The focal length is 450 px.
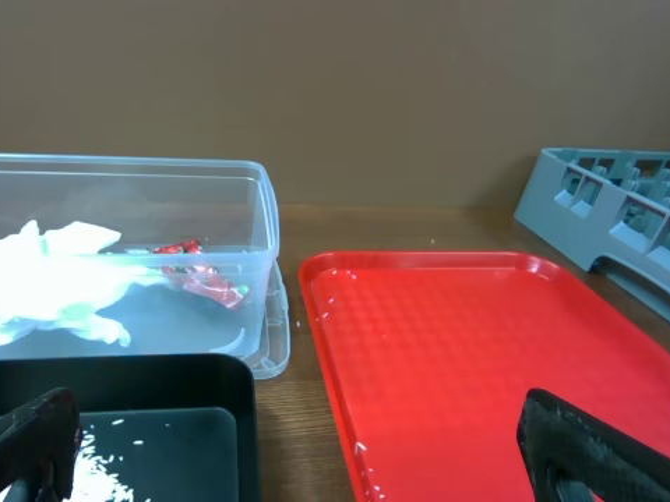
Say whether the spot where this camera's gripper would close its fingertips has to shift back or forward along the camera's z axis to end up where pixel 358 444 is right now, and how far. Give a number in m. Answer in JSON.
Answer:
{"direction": "forward", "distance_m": 0.199}

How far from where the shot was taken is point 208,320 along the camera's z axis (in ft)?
1.096

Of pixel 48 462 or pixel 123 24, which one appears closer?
pixel 48 462

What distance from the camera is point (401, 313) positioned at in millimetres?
426

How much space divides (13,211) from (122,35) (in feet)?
0.751

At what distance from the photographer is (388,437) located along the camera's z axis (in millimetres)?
302

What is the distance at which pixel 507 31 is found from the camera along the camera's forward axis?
0.578 metres

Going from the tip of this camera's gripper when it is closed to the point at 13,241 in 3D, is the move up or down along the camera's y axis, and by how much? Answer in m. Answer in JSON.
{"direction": "up", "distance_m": 0.042}

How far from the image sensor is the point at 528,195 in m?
0.648

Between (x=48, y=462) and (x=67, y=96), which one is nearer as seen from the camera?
(x=48, y=462)

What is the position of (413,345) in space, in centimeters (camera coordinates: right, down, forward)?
(6.6, 8.0, 38.8)

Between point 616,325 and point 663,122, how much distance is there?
1.380ft

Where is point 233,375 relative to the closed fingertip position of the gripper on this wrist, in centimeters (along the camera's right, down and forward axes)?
(-5.8, 4.7, 19.5)

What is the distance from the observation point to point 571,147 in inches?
26.78

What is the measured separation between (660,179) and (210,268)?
0.700 m

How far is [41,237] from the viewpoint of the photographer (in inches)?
15.79

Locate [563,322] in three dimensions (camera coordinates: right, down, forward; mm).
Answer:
(217, 69, 446)

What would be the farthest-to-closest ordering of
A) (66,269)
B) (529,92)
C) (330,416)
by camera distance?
(529,92), (330,416), (66,269)

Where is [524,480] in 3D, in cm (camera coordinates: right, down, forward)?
(11.7, 14.3, 28.7)

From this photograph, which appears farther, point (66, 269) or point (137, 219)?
point (137, 219)

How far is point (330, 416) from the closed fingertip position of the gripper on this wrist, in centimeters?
23.4

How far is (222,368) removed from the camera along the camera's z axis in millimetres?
289

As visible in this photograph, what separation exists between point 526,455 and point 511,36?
0.605m

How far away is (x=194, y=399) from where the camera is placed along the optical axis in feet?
0.977

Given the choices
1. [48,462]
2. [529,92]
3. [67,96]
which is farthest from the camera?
[529,92]

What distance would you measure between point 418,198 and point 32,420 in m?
0.630

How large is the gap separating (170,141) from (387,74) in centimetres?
28.5
